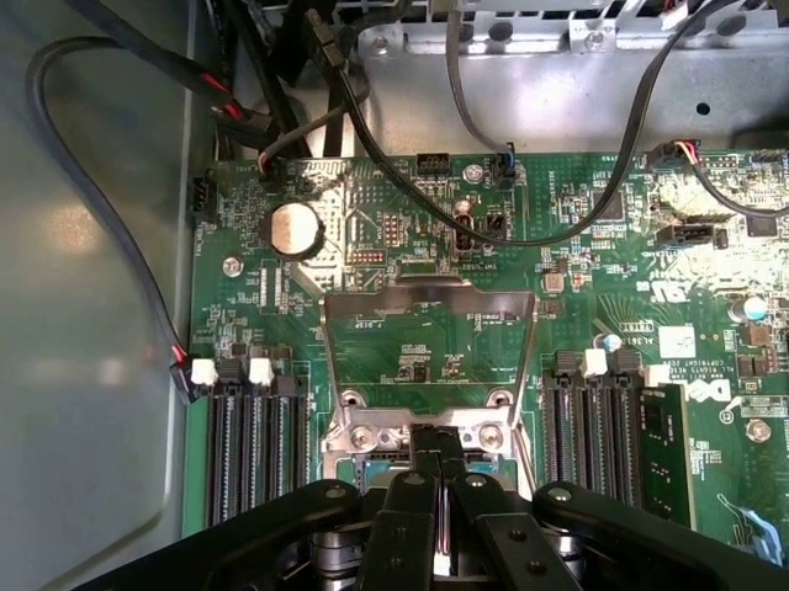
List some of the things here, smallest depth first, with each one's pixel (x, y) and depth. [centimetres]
- black cable: [91, 195]; 13.2 cm
- black cable: [185, 72]; 13.6 cm
- black memory slot: [628, 395]; 17.1 cm
- black cable: [724, 200]; 17.2 cm
- black memory slot: [605, 395]; 17.3 cm
- black memory slot: [581, 441]; 17.3 cm
- metal cpu socket bracket: [355, 429]; 17.3 cm
- black memory slot: [591, 413]; 17.3 cm
- black memory slot: [565, 404]; 17.4 cm
- black memory slot: [550, 421]; 17.5 cm
- black memory slot: [248, 457]; 17.6 cm
- black memory slot: [232, 454]; 17.7 cm
- black memory slot: [271, 405]; 17.7 cm
- black memory slot: [215, 435]; 17.8 cm
- black memory slot: [298, 405]; 17.8 cm
- green motherboard: [655, 336]; 18.0 cm
- black cable: [279, 106]; 20.3 cm

